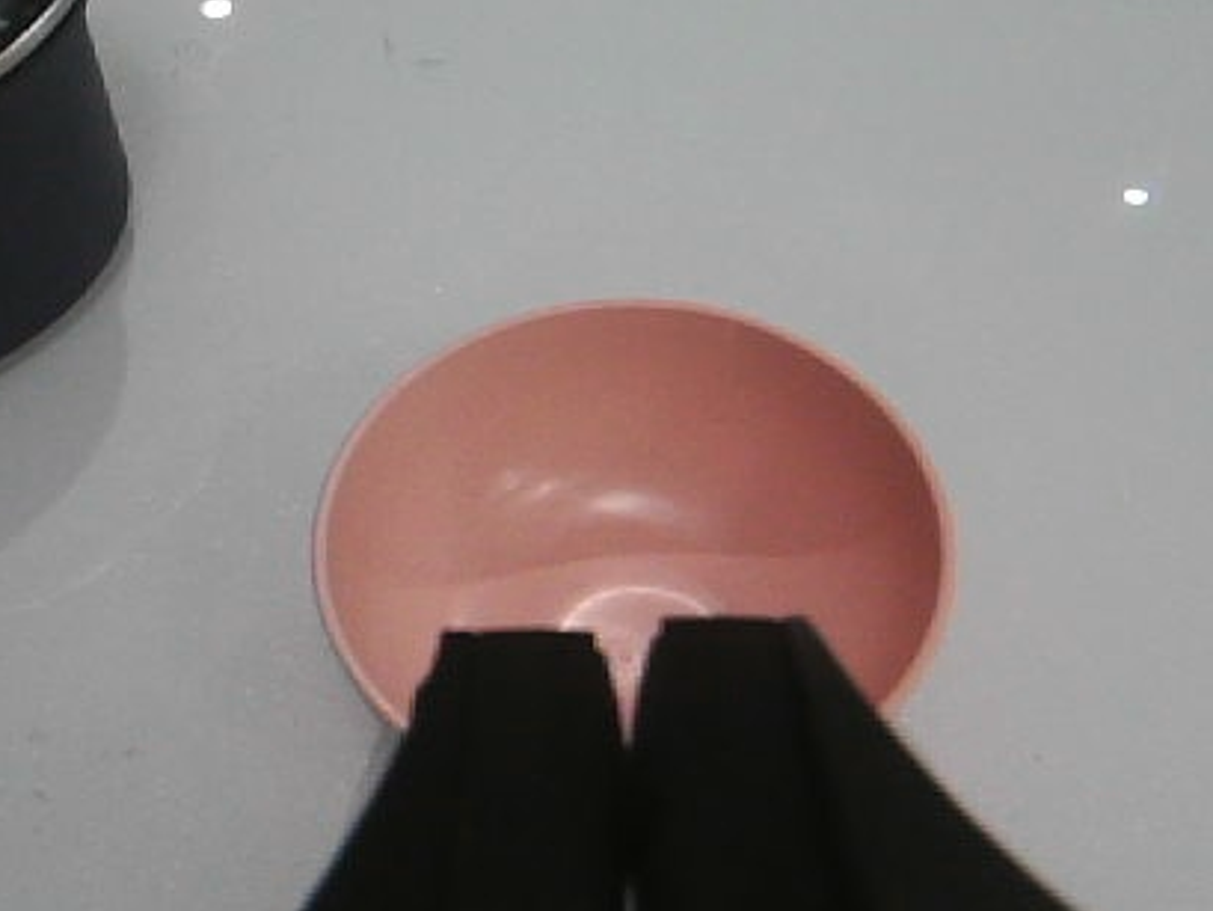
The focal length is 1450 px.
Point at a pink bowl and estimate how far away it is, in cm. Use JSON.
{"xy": [606, 467], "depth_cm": 39.5}
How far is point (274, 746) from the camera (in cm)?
35.1
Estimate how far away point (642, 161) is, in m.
0.503
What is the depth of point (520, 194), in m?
0.491
